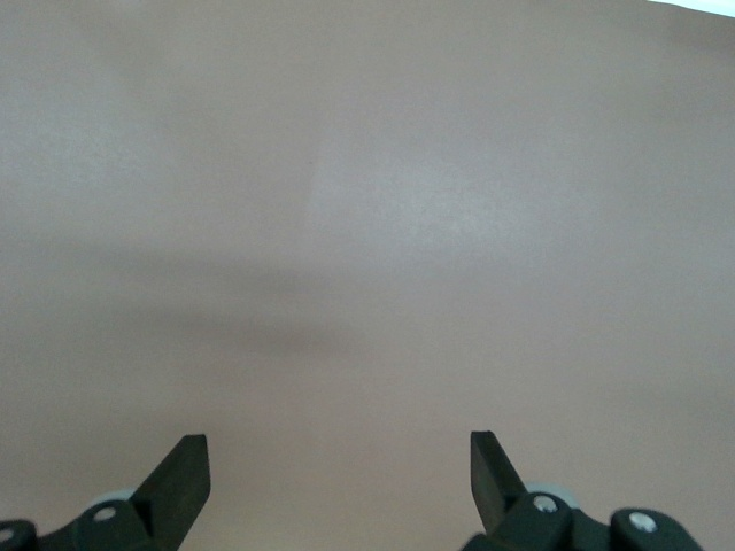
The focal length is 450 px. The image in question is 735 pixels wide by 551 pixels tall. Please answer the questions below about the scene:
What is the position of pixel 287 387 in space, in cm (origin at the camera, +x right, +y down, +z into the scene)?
(-11.5, 15.3, 61.6)

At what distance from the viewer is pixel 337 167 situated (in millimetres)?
590

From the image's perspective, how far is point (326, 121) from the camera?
1.916ft

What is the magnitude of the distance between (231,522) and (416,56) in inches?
27.39

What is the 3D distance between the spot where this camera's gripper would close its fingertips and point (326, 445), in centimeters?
49.8

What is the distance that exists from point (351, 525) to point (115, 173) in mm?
588

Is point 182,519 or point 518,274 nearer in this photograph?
point 182,519

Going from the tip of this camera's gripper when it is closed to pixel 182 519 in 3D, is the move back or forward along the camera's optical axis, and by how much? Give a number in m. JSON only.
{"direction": "back", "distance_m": 0.036}

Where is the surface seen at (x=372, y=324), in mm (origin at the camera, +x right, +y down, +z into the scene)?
(3, 64, 611)

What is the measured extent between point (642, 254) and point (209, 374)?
620 mm

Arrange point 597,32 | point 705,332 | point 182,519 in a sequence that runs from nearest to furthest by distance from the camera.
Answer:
point 182,519 → point 597,32 → point 705,332

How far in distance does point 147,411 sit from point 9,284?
253 millimetres

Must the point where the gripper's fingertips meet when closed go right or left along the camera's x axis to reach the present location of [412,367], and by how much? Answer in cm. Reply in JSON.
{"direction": "right", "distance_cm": 7.0}

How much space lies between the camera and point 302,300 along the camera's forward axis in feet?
1.989

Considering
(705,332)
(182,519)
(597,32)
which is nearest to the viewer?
(182,519)

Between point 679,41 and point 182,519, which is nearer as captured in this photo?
point 182,519

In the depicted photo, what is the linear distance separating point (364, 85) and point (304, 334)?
0.342 meters

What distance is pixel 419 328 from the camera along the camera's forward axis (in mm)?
613

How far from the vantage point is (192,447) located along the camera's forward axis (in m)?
0.140

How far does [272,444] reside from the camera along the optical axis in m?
0.624

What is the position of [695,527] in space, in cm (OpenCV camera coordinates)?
(47.5, 36.6, 64.5)

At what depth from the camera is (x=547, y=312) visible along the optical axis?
2.012ft

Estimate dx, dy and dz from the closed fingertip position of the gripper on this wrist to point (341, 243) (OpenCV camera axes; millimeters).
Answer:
(-28, -105, 436)

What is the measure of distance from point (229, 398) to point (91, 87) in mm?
453

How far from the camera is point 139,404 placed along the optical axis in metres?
0.613

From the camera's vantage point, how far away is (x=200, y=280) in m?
0.601

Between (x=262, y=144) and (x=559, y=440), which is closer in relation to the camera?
(x=262, y=144)
